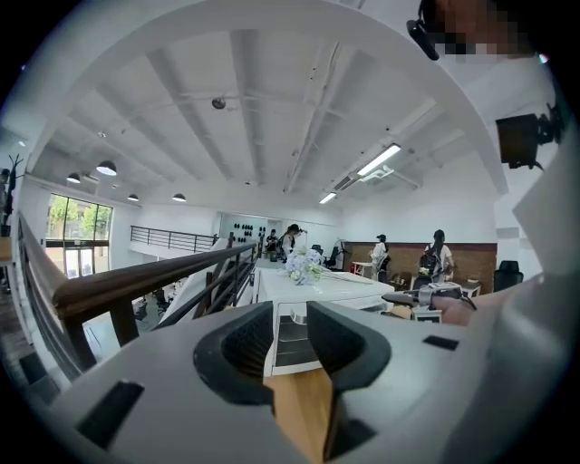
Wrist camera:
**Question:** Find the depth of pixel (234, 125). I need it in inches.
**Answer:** Approx. 105.4 in

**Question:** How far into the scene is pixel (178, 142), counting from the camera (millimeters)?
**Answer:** Approx. 3114 mm

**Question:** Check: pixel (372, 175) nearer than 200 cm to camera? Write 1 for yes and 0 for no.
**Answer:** 0

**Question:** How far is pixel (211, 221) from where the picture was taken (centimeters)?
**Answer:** Approx. 587.7 cm

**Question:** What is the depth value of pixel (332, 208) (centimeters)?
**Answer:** Approx. 652.2 cm

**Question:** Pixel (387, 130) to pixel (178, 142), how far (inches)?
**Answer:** Approx. 219.9 in

